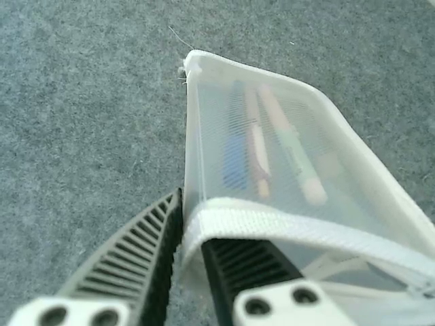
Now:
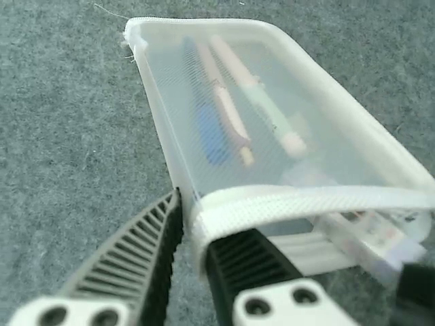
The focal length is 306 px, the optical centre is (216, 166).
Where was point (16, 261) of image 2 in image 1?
[55, 256]
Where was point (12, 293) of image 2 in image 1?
[46, 286]
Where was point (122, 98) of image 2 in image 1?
[173, 116]
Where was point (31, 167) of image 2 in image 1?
[81, 168]
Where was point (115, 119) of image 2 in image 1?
[164, 134]
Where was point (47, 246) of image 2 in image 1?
[86, 245]
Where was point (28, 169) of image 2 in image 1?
[79, 170]
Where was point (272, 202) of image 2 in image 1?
moved
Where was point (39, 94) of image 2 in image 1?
[99, 102]
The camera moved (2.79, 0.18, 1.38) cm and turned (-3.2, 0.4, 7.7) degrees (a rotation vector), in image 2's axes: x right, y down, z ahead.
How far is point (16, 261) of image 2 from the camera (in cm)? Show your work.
Match in image 1: (55, 256)
Lens distortion: small
Without the rotation = (55, 256) rotated by (3.2, -0.4, -7.7) degrees = (67, 259)
Parallax in x = 67 − 16 = 51 px
Pixels from centre = 67 − 216 = -149 px
Depth = (focal length × move right − pixels from centre × move ahead) ÷ parallax = (306 × 2.79 − (-149) × 1.38) ÷ 51 = (853.74 − (-205.62)) ÷ 51 = 1059.36 ÷ 51 = 20.8 cm
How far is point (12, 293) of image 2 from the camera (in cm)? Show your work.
Match in image 1: (46, 286)
Lens distortion: small
Without the rotation = (46, 286) rotated by (3.2, -0.4, -7.7) degrees = (63, 288)
Parallax in x = 63 − 12 = 51 px
Pixels from centre = 63 − 216 = -153 px
Depth = (focal length × move right − pixels from centre × move ahead) ÷ parallax = (306 × 2.79 − (-153) × 1.38) ÷ 51 = (853.74 − (-211.14)) ÷ 51 = 1064.88 ÷ 51 = 20.9 cm
